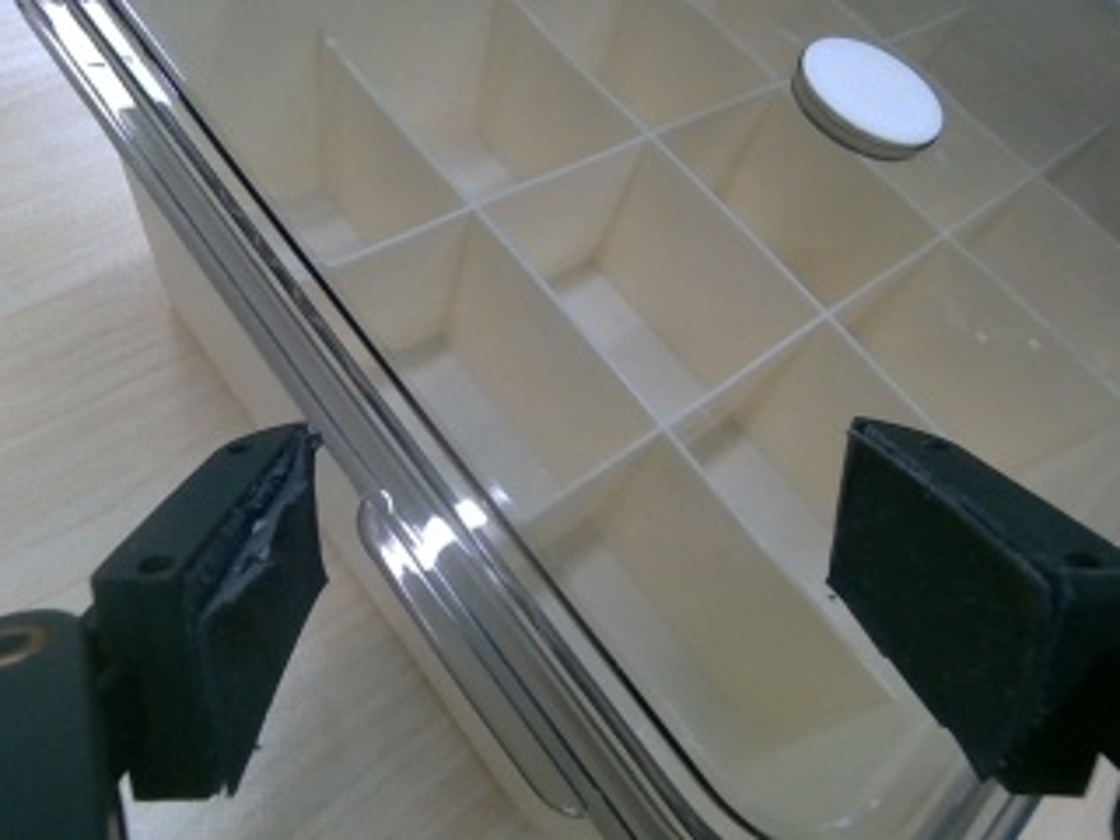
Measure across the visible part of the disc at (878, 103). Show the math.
Real span ≈ 3.4 cm
Endpoints: (800, 64), (940, 135)
Span in pixels = √((940 − 800)² + (135 − 64)²) = 157 px
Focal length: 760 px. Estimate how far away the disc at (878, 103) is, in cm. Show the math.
Distance from the camera = focal length × real span / span in pixels = 760 × 3.4 / 157 = 16.5 cm
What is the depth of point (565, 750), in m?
0.08
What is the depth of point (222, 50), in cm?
16.6
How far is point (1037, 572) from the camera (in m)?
0.07
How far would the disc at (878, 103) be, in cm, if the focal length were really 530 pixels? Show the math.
Distance from the camera = focal length × real span / span in pixels = 530 × 3.4 / 157 = 11.5 cm
